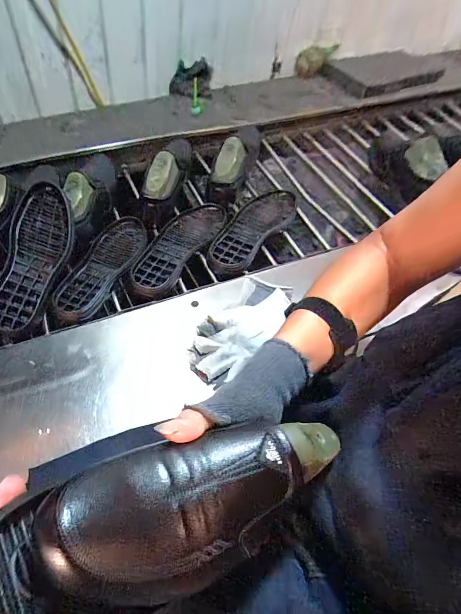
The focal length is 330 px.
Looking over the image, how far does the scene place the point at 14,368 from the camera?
17.18 inches

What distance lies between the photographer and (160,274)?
0.635 meters

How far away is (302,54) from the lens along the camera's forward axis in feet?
3.689

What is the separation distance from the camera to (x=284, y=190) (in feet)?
2.804

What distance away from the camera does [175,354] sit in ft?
1.660

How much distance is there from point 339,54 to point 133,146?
2.338 ft

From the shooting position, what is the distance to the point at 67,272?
59.0 cm

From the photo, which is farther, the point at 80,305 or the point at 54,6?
the point at 54,6

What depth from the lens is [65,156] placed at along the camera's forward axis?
77.6cm

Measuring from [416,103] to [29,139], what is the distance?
3.579 feet

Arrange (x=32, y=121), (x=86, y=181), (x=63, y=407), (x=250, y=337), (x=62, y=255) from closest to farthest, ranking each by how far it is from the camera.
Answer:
1. (x=63, y=407)
2. (x=250, y=337)
3. (x=62, y=255)
4. (x=86, y=181)
5. (x=32, y=121)

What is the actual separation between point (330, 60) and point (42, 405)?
1.239 m

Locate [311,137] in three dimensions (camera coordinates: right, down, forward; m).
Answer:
(0.202, -0.441, 1.075)

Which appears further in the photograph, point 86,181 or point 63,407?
point 86,181

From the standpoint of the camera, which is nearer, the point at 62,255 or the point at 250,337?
the point at 250,337

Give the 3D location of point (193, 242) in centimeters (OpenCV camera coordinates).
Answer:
(-8.6, -11.8, 70.6)

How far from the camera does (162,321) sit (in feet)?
1.801

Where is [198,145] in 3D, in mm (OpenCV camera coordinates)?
(-99, -386, 923)

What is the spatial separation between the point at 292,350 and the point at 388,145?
84.5 cm

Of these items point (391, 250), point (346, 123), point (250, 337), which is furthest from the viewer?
point (346, 123)

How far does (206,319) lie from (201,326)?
1.6 cm

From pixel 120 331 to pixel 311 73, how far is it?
3.341 ft

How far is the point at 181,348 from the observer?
51.1 cm
